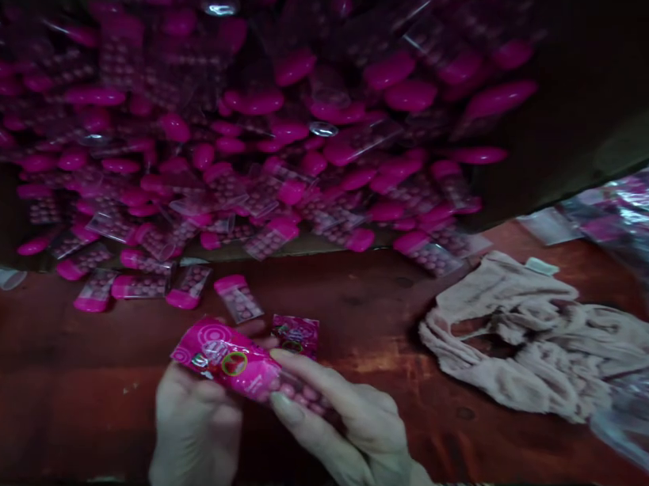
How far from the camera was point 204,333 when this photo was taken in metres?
0.15

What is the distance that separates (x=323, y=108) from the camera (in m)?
0.25

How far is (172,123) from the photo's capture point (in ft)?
0.75

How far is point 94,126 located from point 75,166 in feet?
0.22

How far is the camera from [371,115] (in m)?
0.29

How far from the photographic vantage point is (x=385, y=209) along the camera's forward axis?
1.039 feet

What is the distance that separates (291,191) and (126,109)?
8.69 inches

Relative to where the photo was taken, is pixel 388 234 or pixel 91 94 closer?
pixel 91 94

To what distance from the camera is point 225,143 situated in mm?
274

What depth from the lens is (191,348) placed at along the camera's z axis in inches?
5.83

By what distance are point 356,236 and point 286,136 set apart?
16.9 centimetres

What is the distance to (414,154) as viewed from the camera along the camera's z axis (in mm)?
302

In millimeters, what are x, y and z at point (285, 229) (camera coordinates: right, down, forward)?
(-44, -21, 290)

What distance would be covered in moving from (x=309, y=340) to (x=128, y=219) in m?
0.31

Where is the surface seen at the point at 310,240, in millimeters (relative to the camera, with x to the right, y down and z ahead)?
(-18, -4, 326)

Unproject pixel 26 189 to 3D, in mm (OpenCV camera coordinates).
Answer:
(-360, -93, 215)

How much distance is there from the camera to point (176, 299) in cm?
25.5

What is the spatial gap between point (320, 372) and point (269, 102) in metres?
0.31

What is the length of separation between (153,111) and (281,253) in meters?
0.26
